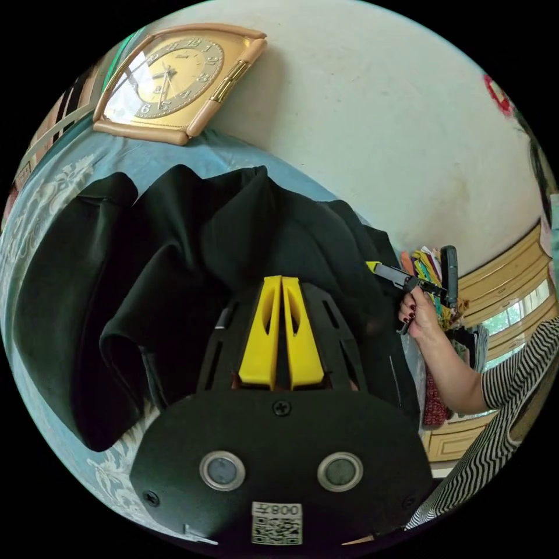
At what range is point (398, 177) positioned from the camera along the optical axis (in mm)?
536

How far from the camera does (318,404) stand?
48mm

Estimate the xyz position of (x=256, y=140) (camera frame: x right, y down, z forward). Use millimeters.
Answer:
(-96, -537, 455)

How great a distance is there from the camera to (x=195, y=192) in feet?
0.652

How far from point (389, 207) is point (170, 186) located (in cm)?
91.7

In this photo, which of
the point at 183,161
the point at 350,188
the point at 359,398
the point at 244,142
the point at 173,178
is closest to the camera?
the point at 359,398

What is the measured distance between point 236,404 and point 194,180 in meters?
0.280

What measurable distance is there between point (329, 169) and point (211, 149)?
0.461m

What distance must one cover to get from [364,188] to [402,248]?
1.857 feet

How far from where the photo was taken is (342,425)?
0.133ft

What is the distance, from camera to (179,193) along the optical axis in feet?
0.573

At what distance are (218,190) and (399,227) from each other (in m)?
0.985

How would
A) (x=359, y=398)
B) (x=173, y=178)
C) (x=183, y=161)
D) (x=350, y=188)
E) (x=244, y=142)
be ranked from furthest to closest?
(x=350, y=188) → (x=244, y=142) → (x=183, y=161) → (x=173, y=178) → (x=359, y=398)

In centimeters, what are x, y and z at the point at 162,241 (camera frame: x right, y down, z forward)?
(-16.3, -6.1, 18.3)

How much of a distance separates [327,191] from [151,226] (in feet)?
2.079

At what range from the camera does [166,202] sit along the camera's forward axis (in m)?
0.172

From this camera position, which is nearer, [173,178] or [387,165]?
[173,178]

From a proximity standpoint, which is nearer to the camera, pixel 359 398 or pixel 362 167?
pixel 359 398

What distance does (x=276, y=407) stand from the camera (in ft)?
0.156

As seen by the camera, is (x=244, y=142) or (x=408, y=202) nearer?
(x=244, y=142)

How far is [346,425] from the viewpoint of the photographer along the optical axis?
4.0cm

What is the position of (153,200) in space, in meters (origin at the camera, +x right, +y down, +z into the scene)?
(-0.185, -0.123, 0.171)

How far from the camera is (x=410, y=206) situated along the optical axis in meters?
0.652
